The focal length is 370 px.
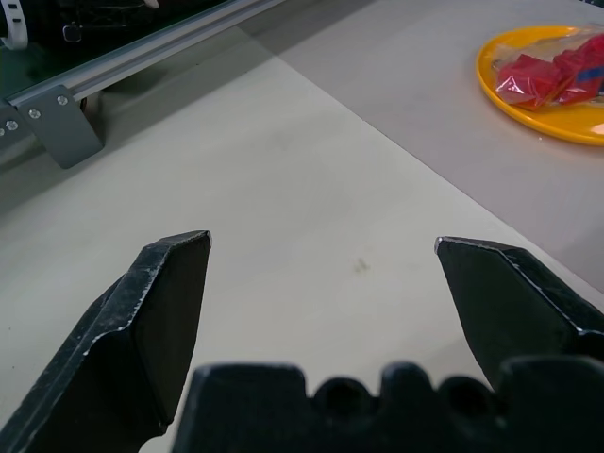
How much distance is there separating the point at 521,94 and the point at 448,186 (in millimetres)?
125

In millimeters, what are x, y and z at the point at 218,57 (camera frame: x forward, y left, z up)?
(453, 96, 206)

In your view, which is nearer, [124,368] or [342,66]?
[124,368]

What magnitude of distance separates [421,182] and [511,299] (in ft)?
0.833

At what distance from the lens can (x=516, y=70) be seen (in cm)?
35.1

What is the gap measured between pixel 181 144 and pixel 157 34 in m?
0.112

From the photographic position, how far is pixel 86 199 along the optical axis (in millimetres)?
325

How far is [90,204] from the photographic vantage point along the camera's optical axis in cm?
32.2

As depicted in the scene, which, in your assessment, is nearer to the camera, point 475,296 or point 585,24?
point 475,296

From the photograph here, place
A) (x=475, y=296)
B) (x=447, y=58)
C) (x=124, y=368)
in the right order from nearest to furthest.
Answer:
(x=124, y=368)
(x=475, y=296)
(x=447, y=58)

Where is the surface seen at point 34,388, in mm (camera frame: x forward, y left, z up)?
(54, 38, -24)

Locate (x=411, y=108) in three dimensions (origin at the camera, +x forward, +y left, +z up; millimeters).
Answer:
(364, -111, 115)

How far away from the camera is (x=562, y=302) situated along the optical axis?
0.063 metres

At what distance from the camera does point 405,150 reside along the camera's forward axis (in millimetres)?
340

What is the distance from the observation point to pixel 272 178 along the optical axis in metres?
0.325

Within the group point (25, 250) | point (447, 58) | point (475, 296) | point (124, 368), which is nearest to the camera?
point (124, 368)

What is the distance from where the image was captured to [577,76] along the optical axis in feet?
1.104

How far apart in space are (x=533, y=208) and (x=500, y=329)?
0.830 feet

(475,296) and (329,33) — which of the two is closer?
(475,296)

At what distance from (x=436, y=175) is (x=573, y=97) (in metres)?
0.156

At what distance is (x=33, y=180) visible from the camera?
1.118ft

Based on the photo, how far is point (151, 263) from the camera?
0.071 meters

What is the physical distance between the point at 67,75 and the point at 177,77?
132 millimetres
